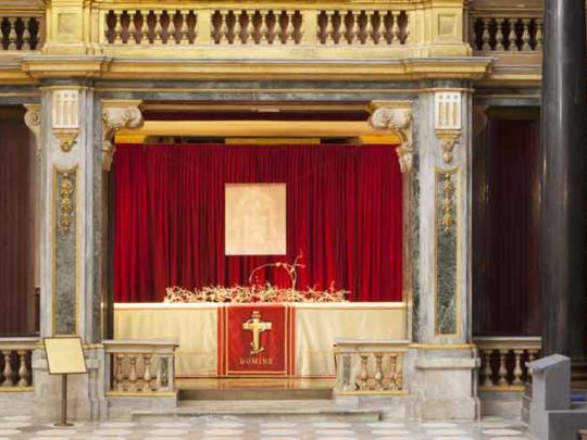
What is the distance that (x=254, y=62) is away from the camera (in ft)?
49.7

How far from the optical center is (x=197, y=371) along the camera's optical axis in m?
17.2

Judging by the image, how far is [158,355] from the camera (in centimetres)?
1531

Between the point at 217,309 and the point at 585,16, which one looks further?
the point at 217,309

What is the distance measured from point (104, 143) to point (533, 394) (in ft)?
16.7

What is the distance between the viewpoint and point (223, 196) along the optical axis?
18891 millimetres

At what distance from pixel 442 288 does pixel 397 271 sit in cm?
383

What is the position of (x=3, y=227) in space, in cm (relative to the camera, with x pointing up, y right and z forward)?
(-8, -313, 1603)

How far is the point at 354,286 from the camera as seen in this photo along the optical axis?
18.9 meters

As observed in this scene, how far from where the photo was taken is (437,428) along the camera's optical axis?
1454 centimetres

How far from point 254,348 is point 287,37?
3813mm

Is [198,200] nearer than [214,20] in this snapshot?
No

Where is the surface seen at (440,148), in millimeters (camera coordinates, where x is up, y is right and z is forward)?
(729, 1496, 15178)

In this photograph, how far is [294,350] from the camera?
56.9ft

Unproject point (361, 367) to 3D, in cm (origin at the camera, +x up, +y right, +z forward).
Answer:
(-152, 70, 1539)

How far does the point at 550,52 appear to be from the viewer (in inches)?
560

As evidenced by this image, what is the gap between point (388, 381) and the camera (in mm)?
15417

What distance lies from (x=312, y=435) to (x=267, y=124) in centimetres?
536

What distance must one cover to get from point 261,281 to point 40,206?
4262 millimetres

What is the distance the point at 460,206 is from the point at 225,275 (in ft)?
15.2
